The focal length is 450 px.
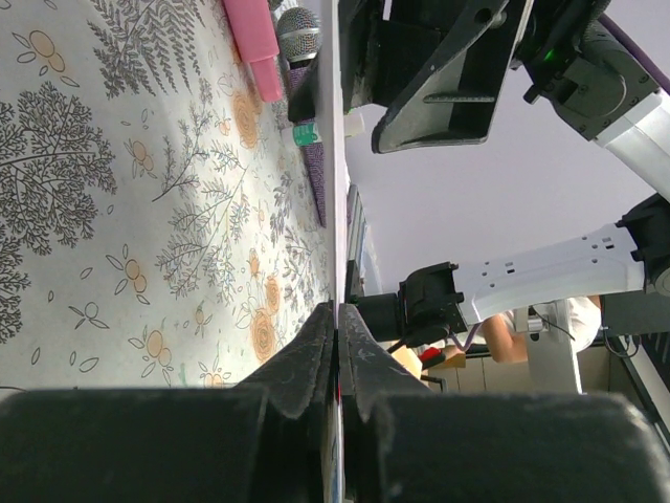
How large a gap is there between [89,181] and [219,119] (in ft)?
0.481

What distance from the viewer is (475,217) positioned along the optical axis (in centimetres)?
85.5

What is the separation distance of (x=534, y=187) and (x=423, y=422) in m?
0.864

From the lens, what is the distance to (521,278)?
50.8 cm

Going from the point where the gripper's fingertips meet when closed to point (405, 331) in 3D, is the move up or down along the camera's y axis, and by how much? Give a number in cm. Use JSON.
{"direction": "down", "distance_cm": 7.9}

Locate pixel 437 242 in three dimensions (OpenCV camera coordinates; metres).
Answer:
(0.204, -0.017, 0.895)

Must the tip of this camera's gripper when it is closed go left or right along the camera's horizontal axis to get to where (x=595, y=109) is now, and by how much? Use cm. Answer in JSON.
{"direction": "right", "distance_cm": 18.7}

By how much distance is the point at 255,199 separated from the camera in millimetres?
362

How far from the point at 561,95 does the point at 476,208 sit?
0.535 m

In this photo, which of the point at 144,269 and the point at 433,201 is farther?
the point at 433,201

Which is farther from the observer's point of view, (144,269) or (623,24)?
(623,24)

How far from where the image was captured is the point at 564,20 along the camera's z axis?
0.301m

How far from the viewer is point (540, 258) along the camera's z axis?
19.98 inches

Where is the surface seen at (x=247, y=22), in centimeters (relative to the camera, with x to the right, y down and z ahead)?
(-6.8, -17.8, 35.2)

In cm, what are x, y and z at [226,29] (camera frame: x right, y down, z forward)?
(-8.5, -17.3, 35.4)

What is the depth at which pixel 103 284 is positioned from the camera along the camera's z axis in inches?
7.34

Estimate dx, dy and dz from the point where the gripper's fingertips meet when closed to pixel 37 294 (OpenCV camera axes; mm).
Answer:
(-103, -5, 7)

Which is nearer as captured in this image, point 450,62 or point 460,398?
point 460,398

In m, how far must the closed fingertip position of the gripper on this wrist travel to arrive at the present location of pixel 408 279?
0.438

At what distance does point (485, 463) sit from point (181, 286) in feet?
0.754

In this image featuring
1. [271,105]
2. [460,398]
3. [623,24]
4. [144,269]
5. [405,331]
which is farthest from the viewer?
[623,24]

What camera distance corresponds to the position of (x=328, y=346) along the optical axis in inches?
4.08

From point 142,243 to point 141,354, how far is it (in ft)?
0.170

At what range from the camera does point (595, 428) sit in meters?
0.031

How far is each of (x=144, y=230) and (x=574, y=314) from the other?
105.3 cm

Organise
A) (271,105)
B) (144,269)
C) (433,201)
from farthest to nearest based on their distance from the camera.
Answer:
1. (433,201)
2. (271,105)
3. (144,269)

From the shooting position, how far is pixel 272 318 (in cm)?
35.6
